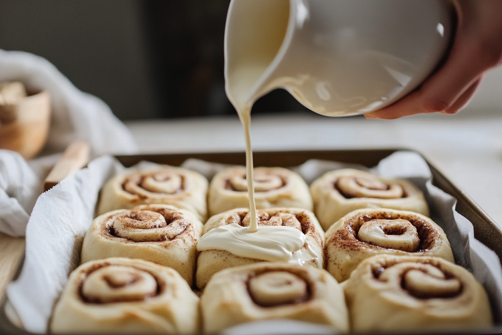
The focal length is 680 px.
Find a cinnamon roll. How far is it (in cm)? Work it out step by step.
Position in the image: (415, 296)
Endpoints: (344, 291), (488, 302)
Apparent size = √((488 - 344)² + (302 - 291)²) = 144 px
Physical size ≈ 8.0 cm
Depth = focal length × physical size / apparent size = 680 × 8.0 / 144 = 37.8 cm
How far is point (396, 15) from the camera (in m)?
0.375
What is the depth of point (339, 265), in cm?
43.6
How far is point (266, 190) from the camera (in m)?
0.531
